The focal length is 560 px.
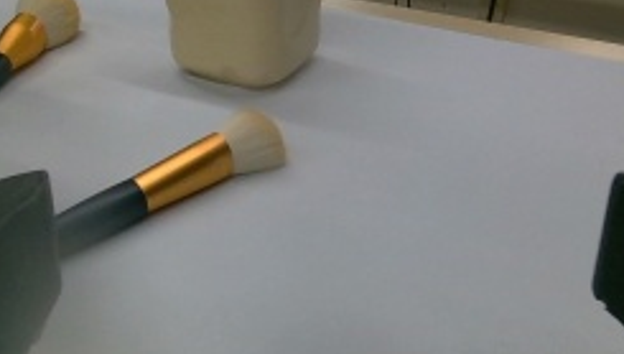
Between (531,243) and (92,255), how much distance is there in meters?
0.177

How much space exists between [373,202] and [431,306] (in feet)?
0.203

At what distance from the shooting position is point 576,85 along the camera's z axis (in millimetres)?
364

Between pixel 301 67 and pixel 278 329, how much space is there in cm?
21.9

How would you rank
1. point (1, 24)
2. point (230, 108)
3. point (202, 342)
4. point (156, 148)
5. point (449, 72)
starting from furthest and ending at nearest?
point (1, 24)
point (449, 72)
point (230, 108)
point (156, 148)
point (202, 342)

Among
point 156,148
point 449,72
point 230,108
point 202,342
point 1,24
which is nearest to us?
point 202,342

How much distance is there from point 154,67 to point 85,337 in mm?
221

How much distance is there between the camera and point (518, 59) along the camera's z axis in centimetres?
39.5

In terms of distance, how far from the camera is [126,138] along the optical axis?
0.939 feet

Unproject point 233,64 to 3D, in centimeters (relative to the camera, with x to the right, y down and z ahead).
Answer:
(-4.8, -6.8, 32.8)

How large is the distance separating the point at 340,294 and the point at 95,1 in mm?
387

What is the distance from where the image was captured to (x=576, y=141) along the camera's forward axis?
1.002 ft

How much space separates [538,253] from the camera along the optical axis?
0.230 meters

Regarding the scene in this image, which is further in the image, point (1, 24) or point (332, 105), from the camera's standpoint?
point (1, 24)

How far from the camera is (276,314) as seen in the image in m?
0.196

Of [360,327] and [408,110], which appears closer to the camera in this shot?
[360,327]

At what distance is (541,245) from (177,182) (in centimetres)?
15.4

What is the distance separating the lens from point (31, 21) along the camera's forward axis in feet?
1.167

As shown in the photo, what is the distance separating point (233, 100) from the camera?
1.075 ft

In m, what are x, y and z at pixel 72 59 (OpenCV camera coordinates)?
(-0.165, -0.081, 0.367)

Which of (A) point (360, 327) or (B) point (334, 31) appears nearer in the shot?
(A) point (360, 327)

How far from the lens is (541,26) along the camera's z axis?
1.460 m

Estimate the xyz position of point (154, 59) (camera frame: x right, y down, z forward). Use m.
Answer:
(-0.109, -0.081, 0.372)
